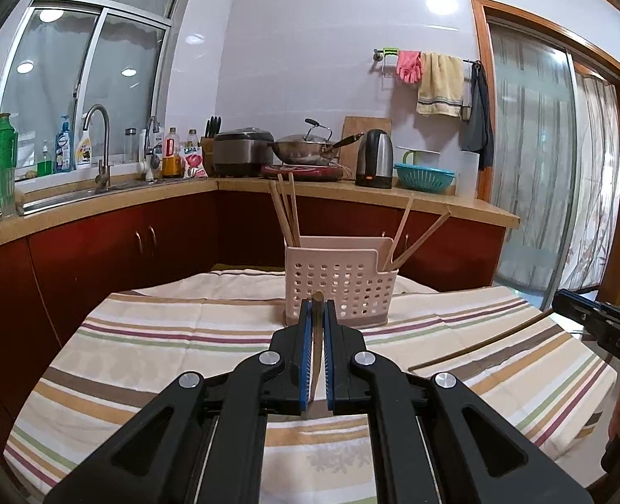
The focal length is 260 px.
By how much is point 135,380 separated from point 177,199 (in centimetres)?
71.0

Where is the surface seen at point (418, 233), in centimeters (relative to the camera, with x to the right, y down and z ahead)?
(34.5, -5.9, 76.9)

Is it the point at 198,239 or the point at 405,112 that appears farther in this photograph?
the point at 405,112

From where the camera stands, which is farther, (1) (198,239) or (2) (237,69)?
(2) (237,69)

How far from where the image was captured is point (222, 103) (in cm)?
153.1

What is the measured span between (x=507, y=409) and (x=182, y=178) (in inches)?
51.41

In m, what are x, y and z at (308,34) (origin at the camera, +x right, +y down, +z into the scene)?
(-0.026, -1.350, 1.173)

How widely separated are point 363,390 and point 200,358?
1.104 ft

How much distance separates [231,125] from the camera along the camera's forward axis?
1.546 metres

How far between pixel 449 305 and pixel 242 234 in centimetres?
81.9

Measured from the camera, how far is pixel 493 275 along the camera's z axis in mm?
710

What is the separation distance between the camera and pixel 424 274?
0.800m

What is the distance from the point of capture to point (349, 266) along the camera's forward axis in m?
0.384

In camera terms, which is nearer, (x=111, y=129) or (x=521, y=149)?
(x=111, y=129)

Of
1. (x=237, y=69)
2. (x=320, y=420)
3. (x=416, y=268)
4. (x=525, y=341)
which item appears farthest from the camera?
(x=237, y=69)

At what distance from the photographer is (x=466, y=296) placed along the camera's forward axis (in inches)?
21.04

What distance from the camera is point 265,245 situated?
1.009 meters

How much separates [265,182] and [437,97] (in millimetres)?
911

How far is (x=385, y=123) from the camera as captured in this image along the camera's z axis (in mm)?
1178

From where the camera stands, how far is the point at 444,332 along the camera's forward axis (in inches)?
15.92

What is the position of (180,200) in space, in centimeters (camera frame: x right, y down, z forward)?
(-47.1, -18.4, 84.0)

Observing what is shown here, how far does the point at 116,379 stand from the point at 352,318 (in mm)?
387

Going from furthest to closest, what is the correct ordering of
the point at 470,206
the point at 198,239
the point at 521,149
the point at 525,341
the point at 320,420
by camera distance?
the point at 521,149 > the point at 198,239 > the point at 470,206 > the point at 525,341 > the point at 320,420
